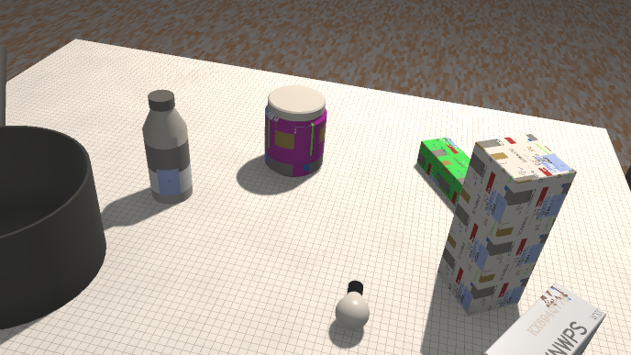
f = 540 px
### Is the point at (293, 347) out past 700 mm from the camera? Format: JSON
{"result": false}

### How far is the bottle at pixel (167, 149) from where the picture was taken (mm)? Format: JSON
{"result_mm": 647}

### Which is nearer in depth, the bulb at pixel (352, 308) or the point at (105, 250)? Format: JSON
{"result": "bulb at pixel (352, 308)"}

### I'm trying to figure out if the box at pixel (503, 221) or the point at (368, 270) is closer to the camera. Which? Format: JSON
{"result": "box at pixel (503, 221)"}

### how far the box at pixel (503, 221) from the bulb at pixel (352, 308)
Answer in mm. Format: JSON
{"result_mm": 168}

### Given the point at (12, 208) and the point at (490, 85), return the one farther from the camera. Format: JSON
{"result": "point at (490, 85)"}

